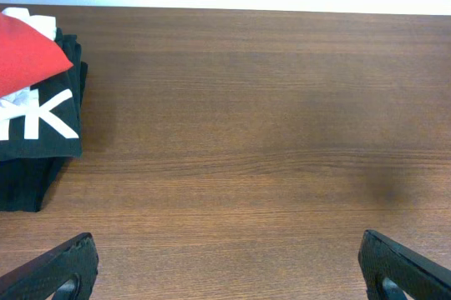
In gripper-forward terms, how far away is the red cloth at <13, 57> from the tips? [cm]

~27.5 centimeters

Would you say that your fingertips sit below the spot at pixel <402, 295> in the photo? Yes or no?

No

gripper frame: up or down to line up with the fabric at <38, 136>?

Down

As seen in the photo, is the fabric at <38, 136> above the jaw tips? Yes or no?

Yes

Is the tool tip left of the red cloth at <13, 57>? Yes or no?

No

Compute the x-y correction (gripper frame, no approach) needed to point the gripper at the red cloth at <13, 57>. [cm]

Left: 26.7 centimeters, then up: 3.0 centimeters

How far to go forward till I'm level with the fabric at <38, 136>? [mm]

~241 millimeters

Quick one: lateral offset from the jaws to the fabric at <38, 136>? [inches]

Left: 9.6 inches

